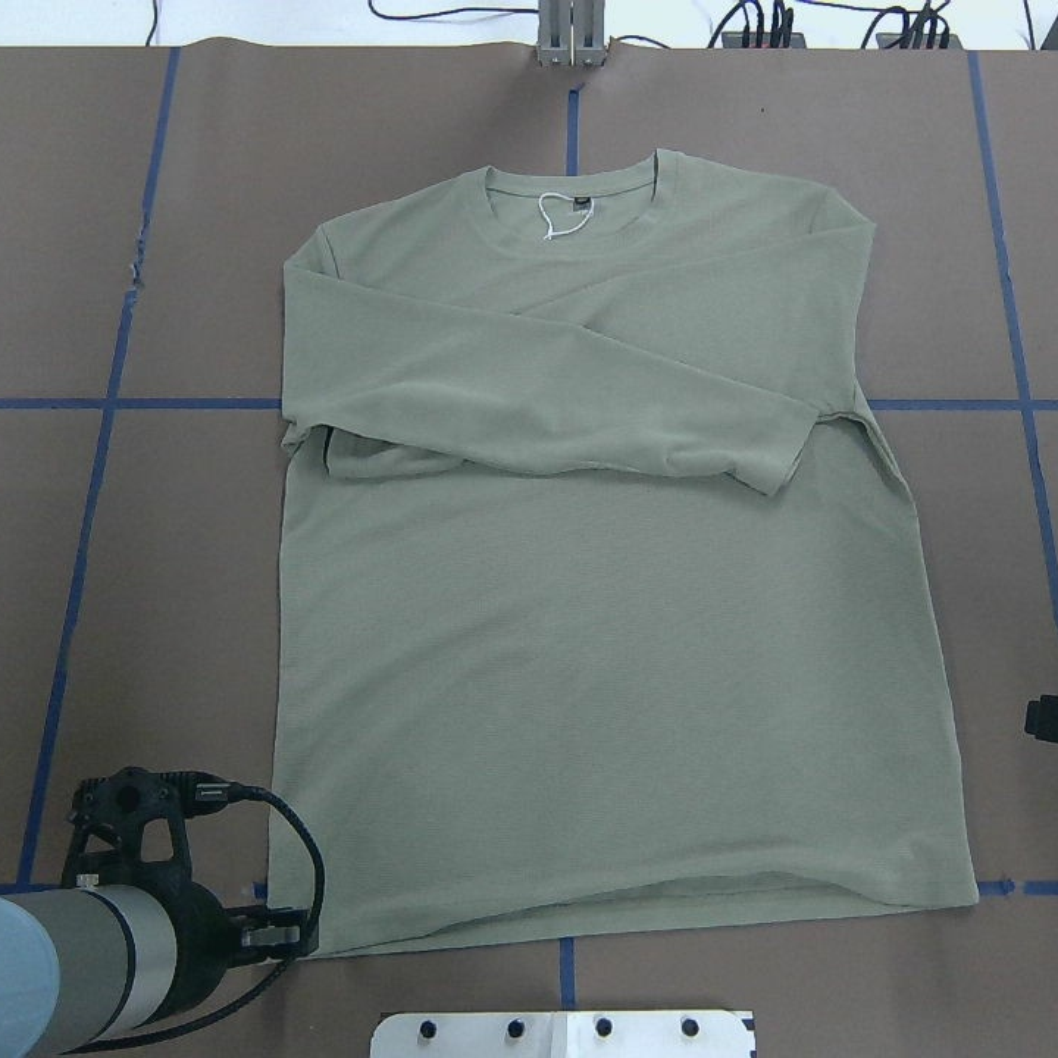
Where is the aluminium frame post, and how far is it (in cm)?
(570, 31), 99.0 cm
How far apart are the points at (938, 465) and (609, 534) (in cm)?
29.2
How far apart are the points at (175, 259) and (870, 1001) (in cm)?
85.1
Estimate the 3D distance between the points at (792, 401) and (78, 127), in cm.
73.5
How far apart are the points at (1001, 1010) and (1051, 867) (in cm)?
10.9
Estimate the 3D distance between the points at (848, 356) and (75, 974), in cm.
72.5
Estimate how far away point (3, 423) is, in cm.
89.0
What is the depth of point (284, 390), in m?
0.891
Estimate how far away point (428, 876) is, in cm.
75.8
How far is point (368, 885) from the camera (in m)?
0.754
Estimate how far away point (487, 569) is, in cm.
84.0
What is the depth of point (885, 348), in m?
0.928
